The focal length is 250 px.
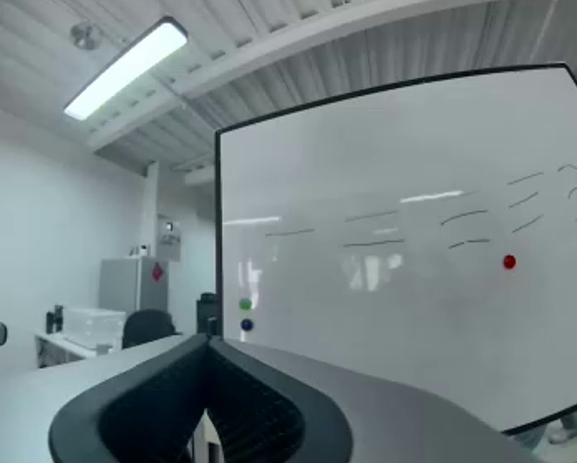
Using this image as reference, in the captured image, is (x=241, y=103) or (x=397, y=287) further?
(x=241, y=103)

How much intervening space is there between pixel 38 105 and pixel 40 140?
374 mm

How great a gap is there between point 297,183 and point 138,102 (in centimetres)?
224.6

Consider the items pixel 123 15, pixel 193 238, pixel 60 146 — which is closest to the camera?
pixel 123 15

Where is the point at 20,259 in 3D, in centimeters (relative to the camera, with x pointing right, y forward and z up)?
(-234.1, 141.4, -32.7)

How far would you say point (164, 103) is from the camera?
1.84m

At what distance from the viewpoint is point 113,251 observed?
245.1 cm

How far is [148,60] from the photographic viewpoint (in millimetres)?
1144

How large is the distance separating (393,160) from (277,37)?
63.20 inches

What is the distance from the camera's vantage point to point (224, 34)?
1.51m

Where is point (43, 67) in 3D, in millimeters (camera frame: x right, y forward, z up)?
(-1939, 1152, 1390)

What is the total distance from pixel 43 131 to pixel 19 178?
615mm

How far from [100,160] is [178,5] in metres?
2.07

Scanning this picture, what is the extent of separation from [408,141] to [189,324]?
11.575 feet

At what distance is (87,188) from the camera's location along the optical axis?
215.9cm

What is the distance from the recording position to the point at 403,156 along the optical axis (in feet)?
2.08

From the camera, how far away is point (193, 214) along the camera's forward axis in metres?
3.69

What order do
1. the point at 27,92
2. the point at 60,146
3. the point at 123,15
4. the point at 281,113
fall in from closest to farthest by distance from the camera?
1. the point at 281,113
2. the point at 123,15
3. the point at 27,92
4. the point at 60,146

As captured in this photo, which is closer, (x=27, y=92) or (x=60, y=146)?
(x=27, y=92)

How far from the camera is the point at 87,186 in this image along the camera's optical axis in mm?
2161

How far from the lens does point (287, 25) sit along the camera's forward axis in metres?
1.58

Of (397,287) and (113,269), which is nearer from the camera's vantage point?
(397,287)

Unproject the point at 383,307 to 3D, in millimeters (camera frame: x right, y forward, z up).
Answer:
(220, 577, -172)
